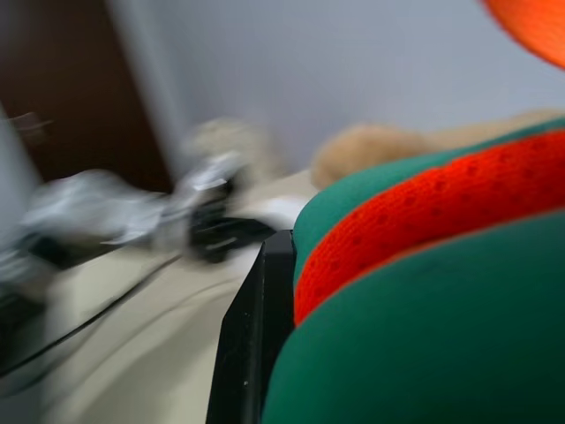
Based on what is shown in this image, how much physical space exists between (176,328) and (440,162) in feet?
1.32

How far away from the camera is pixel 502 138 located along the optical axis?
0.06 m

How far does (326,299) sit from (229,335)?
0.02 meters

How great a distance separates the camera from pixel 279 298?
7.1cm

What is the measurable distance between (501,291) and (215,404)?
52mm

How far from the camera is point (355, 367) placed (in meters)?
0.05

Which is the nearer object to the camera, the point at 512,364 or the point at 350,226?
the point at 512,364

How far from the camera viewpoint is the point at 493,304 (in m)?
0.05

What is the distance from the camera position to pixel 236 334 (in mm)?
70

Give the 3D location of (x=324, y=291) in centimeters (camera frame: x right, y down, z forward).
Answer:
(0.9, 1.5, 6.6)

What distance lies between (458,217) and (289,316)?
0.04 metres

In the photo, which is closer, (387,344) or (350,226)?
(387,344)

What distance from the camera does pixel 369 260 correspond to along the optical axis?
0.06 m

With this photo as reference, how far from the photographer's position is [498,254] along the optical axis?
0.161 ft

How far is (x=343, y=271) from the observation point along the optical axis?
0.216 ft

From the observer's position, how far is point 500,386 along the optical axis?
4.4 centimetres

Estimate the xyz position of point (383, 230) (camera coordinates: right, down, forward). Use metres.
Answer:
(0.020, 0.004, 0.064)

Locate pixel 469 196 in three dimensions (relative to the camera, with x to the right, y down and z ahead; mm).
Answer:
(32, -3, 58)

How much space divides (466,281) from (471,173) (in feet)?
0.07
